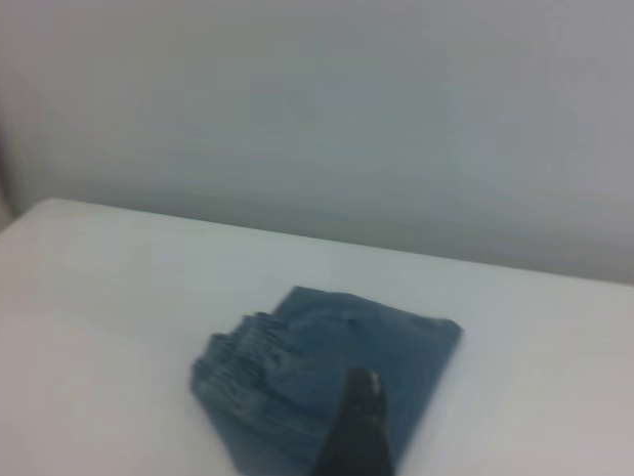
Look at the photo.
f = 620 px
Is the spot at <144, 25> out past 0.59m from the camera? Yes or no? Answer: yes
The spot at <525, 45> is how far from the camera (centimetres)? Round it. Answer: approx. 75cm
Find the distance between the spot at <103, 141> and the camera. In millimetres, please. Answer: approx. 1076mm
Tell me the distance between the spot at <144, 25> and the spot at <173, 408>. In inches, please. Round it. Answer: approx. 21in
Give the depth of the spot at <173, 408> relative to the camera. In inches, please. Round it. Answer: approx. 28in
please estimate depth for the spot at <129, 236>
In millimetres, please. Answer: approx. 986mm
